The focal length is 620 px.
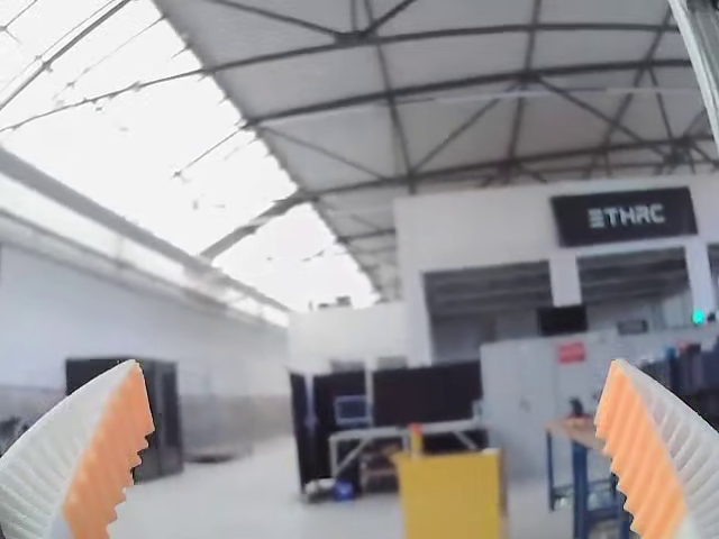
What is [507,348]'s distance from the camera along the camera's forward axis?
6.419 metres

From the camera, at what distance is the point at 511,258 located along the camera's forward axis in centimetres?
668.6

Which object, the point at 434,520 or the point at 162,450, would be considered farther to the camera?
the point at 162,450

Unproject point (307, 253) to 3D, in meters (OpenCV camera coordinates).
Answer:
(-0.761, -0.373, 7.732)

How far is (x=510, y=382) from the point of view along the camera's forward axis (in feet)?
20.660

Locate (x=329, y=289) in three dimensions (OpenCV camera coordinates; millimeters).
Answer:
(-473, 75, 7639)

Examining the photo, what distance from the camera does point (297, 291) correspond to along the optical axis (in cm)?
767.0

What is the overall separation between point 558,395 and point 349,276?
2.981 meters

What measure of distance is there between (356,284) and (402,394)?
1.644 metres

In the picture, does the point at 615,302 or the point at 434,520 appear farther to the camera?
the point at 615,302

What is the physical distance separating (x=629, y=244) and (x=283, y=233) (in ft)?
13.850

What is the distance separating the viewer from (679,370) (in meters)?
3.225

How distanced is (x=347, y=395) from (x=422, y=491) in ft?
10.289

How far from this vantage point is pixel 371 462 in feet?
21.152

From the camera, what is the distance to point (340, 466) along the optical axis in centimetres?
647.4

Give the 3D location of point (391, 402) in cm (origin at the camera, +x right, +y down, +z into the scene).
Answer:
(25.1, 129.4, 661.9)

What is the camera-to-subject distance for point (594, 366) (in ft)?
19.910

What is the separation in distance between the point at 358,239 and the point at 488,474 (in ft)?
14.947

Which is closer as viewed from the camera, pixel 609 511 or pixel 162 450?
pixel 609 511

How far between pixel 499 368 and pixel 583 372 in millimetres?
917

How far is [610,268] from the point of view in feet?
20.571
